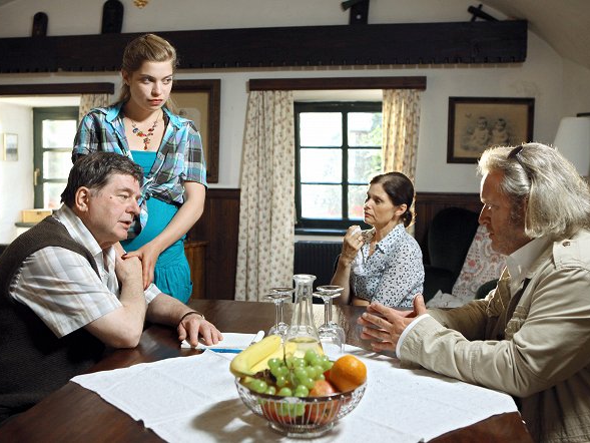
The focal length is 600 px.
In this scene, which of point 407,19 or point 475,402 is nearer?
point 475,402

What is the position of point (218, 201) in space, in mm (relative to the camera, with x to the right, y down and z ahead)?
(-718, -184, 5720)

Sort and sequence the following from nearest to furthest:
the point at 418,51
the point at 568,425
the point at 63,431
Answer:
the point at 63,431
the point at 568,425
the point at 418,51

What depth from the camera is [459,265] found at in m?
4.60

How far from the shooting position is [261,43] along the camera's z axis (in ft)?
17.8

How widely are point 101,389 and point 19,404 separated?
25 centimetres

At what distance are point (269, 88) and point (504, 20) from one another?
2087 millimetres

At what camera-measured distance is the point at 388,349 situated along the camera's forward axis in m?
1.55

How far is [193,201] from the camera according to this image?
7.42 feet

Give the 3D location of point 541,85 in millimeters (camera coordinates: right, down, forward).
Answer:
(2091, -1152, 5109)

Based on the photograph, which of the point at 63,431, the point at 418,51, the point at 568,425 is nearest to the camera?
the point at 63,431

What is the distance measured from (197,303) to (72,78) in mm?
4456

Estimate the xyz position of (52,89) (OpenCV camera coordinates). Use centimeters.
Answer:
(-237, -129, 593)

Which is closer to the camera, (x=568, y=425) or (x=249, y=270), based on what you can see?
(x=568, y=425)

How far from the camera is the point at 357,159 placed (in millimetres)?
5868

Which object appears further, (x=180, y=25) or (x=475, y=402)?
(x=180, y=25)

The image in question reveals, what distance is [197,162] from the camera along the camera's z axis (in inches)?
89.8

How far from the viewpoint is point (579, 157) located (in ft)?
12.8

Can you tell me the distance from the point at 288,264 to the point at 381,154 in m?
1.32

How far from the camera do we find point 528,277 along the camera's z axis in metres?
1.43

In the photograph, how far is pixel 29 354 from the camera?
1476 mm

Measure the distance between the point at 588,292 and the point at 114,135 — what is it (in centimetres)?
157

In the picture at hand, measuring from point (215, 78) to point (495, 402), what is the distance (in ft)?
15.9
